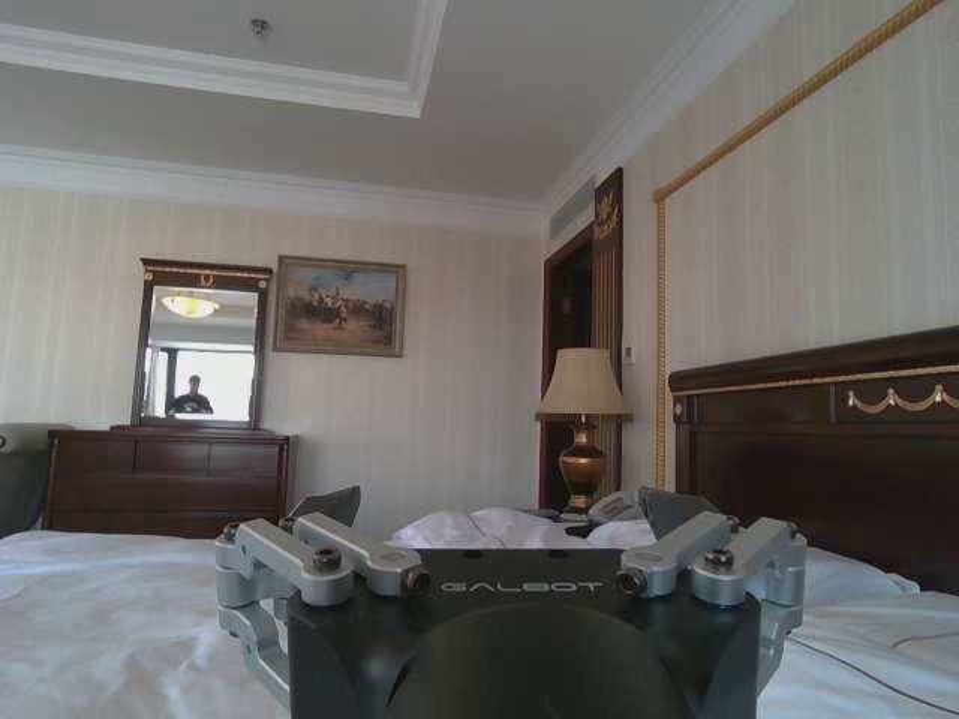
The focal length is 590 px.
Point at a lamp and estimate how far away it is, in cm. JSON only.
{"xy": [585, 390], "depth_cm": 249.6}
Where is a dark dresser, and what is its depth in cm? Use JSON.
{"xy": [131, 480], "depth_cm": 296.5}
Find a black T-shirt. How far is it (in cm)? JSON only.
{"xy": [188, 403], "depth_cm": 347.1}
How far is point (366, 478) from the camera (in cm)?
365.4
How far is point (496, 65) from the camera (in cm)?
250.8
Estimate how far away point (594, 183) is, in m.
3.217
